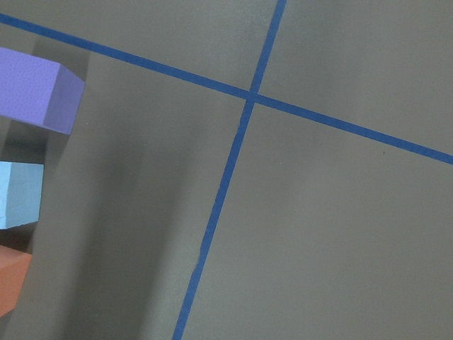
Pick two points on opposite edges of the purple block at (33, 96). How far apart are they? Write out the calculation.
Actual span ≈ 6.1 cm
Edge pixels: (27, 122), (44, 59)
Apparent span = sqrt((44 - 27)^2 + (122 - 59)^2) = 65 px
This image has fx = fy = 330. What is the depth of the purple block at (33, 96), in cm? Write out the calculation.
Distance from the camera = focal length * actual span / apparent span = 330 * 6.1 / 65 = 31.0 cm
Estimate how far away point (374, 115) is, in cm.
37.7
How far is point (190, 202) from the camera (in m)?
0.36
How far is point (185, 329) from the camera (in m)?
0.36
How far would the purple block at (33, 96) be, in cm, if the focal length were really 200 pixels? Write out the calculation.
Distance from the camera = focal length * actual span / apparent span = 200 * 6.1 / 65 = 18.8 cm
